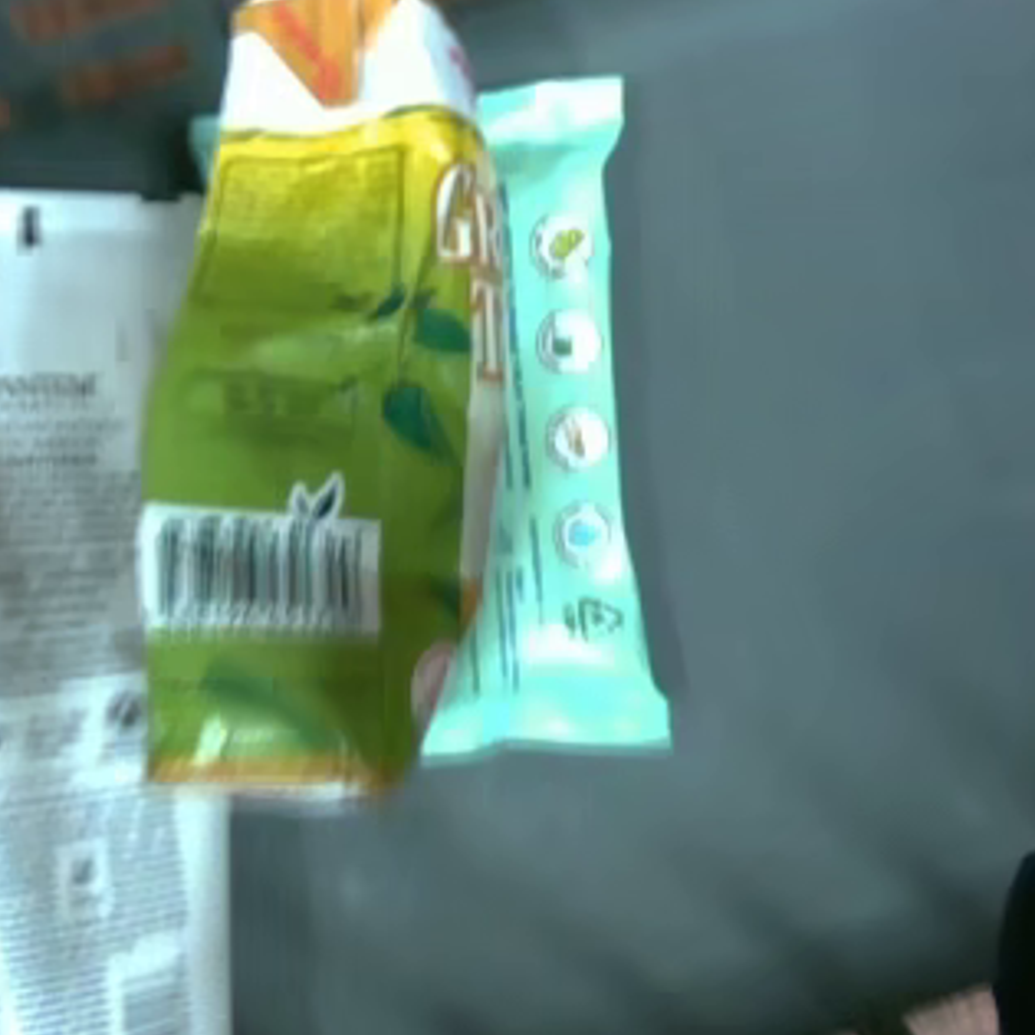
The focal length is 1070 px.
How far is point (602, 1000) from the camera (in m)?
0.24
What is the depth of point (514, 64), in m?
0.23
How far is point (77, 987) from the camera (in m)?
0.19
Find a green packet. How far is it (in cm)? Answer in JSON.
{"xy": [550, 685], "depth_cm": 21.6}
